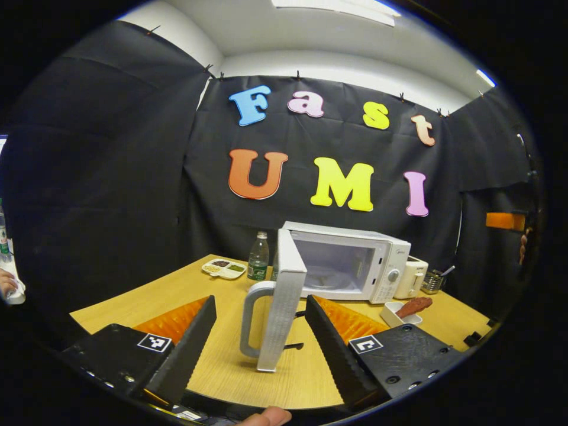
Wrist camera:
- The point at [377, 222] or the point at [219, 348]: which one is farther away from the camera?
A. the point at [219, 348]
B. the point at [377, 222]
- B. the point at [377, 222]
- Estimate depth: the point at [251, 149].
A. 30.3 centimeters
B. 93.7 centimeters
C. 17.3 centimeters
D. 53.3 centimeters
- B. 93.7 centimeters
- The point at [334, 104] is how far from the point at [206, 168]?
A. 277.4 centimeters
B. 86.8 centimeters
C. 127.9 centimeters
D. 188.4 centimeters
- B. 86.8 centimeters
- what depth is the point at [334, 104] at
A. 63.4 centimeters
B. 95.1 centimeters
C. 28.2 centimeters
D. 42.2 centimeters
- B. 95.1 centimeters
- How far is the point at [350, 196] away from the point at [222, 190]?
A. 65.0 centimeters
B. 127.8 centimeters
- A. 65.0 centimeters
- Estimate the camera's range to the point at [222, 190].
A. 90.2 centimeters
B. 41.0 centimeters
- A. 90.2 centimeters
